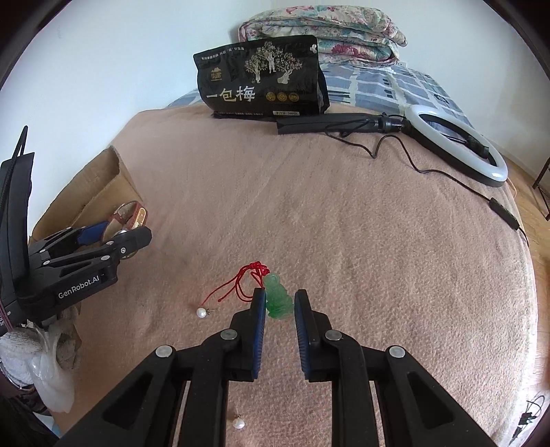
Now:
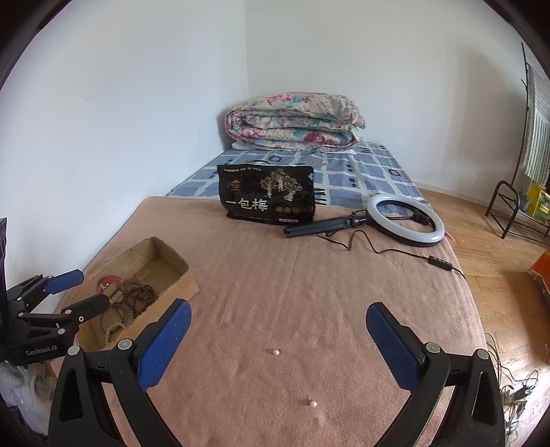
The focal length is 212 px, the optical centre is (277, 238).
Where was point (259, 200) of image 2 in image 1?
[244, 88]
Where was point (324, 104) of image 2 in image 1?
[355, 14]
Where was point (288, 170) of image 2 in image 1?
[279, 42]
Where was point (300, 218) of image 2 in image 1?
[302, 110]
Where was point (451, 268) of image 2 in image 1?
[517, 227]
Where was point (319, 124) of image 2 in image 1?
[350, 34]
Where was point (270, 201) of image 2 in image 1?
[258, 87]
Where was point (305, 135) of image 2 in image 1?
[334, 46]
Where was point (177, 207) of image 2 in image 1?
[162, 116]
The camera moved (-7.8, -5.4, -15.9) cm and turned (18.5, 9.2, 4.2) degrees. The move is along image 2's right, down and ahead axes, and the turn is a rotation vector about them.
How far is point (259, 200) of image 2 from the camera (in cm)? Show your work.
In image 1: (244, 88)
Lens distortion: too large to triangulate
Depth by eye ≈ 49.8 cm
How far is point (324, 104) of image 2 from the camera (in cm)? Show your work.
In image 1: (355, 14)
Lens distortion: too large to triangulate
Depth by eye ≈ 87.1 cm
